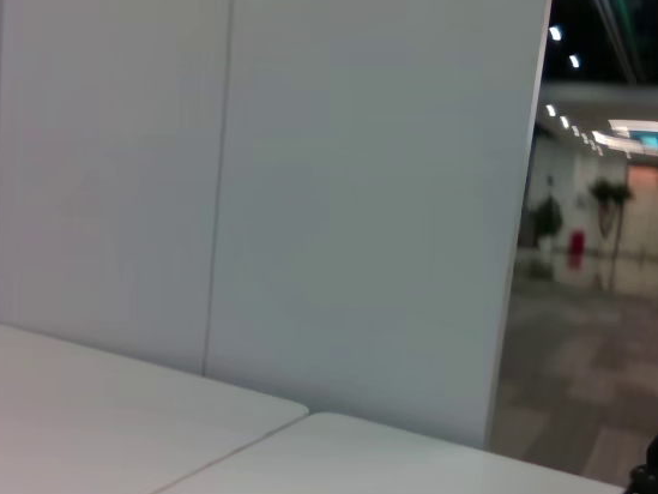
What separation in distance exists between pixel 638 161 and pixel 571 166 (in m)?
0.406

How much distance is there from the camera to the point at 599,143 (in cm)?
487.4

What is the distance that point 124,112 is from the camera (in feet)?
3.342

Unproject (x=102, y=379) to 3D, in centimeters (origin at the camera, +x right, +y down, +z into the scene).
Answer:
(-28.5, 16.7, 91.6)

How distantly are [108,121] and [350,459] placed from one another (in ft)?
1.932

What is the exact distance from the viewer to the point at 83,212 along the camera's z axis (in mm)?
1059

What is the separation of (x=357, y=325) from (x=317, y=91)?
291 mm

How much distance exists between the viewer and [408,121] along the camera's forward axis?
855mm

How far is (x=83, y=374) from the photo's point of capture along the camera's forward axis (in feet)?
3.031

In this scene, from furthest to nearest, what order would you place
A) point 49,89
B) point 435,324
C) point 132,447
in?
point 49,89 > point 435,324 > point 132,447

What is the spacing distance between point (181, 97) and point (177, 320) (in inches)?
11.90

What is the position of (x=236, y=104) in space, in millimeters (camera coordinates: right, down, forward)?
(-119, -183, 946)

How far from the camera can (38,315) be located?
3.621 ft

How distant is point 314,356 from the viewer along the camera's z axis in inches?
36.35

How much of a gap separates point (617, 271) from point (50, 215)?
4.408m

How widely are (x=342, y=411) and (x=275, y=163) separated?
1.066 ft

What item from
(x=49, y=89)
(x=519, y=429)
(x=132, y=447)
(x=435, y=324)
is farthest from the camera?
(x=519, y=429)

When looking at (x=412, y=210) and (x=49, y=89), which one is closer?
(x=412, y=210)

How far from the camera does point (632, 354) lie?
463.7cm

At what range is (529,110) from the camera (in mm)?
801

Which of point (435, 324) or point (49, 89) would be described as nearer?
point (435, 324)

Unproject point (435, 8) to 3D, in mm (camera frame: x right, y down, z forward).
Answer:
(120, -267, 834)

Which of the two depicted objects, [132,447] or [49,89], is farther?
[49,89]
